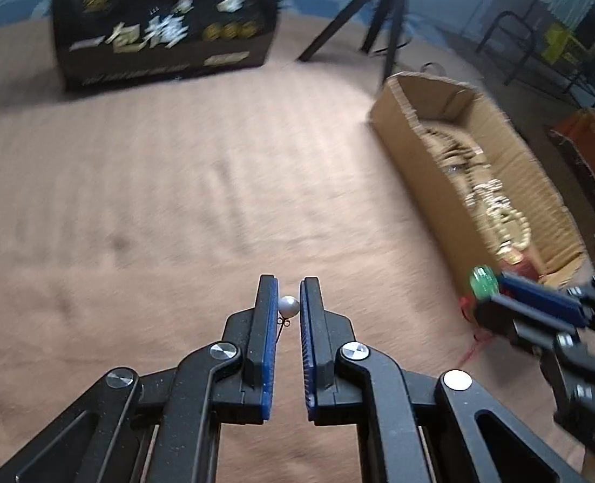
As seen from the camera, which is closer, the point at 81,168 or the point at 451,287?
the point at 81,168

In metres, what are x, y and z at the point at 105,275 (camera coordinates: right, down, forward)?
(-0.129, 0.026, 0.199)

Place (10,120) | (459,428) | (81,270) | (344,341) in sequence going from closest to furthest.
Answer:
(459,428)
(344,341)
(81,270)
(10,120)

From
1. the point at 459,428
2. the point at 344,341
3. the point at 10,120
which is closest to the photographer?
the point at 459,428

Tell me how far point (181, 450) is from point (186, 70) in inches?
13.54

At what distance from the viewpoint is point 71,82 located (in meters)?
0.243

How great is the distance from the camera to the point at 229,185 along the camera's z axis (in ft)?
0.856

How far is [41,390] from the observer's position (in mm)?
149

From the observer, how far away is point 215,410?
0.231 feet

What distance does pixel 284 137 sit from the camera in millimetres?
304

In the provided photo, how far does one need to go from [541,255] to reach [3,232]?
0.537 meters

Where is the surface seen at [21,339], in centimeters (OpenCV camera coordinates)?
(-18.0, 7.3, 15.8)

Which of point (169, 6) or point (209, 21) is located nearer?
point (169, 6)

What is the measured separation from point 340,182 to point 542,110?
2.041 m

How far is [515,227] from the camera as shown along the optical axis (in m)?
0.334

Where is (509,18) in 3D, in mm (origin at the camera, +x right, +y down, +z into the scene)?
(1379, -1345, 1429)

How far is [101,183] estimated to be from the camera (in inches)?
8.94

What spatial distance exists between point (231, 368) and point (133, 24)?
0.304 metres

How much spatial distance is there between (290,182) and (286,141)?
49mm

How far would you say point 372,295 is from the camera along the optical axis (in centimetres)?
25.0

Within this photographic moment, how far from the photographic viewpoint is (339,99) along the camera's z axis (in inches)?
14.22

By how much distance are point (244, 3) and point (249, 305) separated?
29.0 cm

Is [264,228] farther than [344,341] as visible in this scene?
Yes
